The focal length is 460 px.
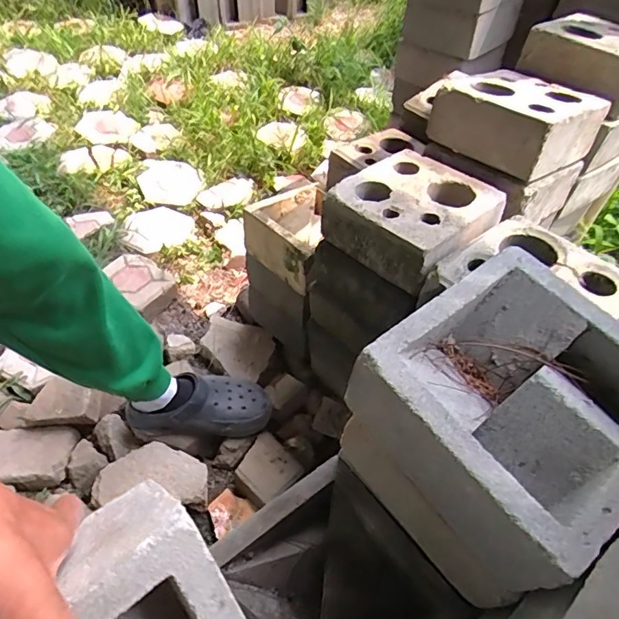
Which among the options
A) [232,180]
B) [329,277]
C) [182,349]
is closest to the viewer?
[329,277]

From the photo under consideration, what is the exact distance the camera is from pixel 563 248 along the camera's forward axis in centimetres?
60.6

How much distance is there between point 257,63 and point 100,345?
1551 mm

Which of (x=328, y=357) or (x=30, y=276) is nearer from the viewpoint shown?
(x=30, y=276)

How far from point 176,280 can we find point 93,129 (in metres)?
0.787

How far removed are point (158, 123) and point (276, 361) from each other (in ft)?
3.475

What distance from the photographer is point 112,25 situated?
79.50 inches

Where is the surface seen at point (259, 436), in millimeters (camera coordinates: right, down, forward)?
(-97, 249, 892)

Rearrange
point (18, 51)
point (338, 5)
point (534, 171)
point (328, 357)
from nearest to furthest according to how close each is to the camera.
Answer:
point (534, 171) < point (328, 357) < point (18, 51) < point (338, 5)

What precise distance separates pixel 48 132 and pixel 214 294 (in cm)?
90.8

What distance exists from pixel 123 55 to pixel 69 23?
0.330m

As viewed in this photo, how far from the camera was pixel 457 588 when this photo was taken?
43.0cm

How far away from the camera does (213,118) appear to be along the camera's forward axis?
1580mm

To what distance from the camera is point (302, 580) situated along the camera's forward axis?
47.5cm

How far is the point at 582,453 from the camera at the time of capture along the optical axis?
331 mm

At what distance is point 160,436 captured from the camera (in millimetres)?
872

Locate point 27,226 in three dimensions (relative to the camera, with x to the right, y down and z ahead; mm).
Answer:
(-305, -90, 494)

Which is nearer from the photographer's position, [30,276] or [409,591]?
[409,591]

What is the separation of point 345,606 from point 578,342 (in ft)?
1.103

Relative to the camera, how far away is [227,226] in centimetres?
134.3

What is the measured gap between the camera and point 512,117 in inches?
25.60

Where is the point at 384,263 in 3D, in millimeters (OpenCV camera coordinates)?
(108, -67, 656)

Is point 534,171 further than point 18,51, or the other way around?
point 18,51
